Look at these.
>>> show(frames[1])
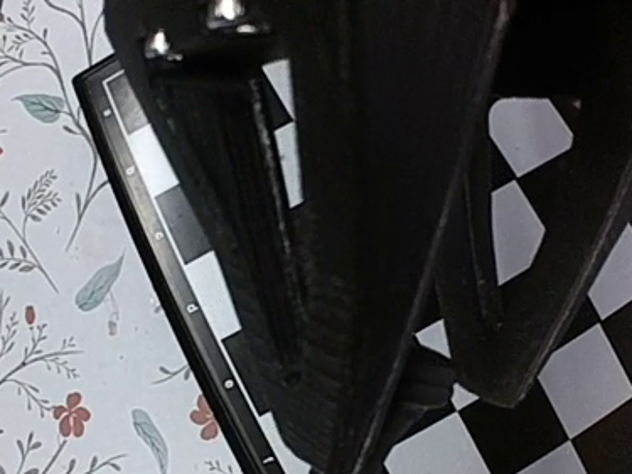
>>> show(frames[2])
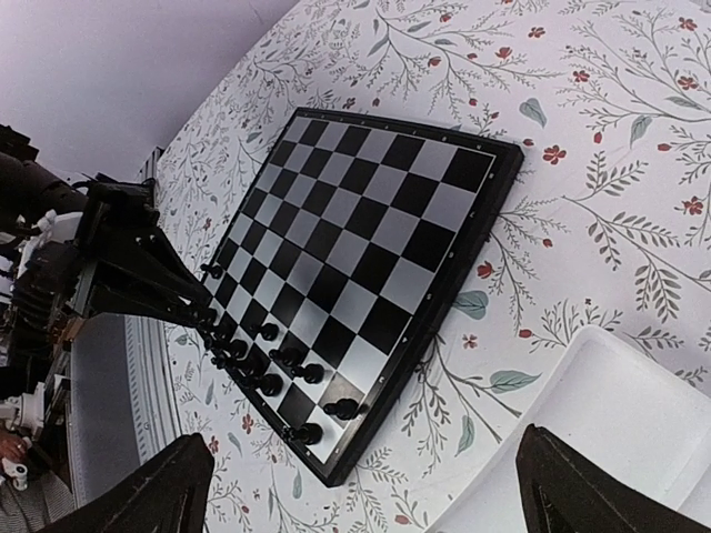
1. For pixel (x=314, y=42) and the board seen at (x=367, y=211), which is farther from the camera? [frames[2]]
Pixel (x=314, y=42).
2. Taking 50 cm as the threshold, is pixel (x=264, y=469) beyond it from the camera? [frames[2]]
No.
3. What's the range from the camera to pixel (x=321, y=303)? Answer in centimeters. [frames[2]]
30.1 cm.
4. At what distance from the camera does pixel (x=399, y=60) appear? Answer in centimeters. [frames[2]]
37.1 cm.
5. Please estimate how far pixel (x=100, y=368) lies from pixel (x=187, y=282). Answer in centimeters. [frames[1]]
5.8 cm.
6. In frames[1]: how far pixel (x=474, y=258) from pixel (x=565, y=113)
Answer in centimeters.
13.8 cm.
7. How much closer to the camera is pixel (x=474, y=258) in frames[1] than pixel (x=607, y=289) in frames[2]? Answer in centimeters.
8.7 cm.
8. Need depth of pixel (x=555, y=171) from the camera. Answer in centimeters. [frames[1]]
21.0 cm.
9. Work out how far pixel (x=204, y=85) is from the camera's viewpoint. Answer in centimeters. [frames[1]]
8.0 cm.
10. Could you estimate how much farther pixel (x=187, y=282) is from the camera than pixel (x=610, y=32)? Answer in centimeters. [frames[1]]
13.0 cm.
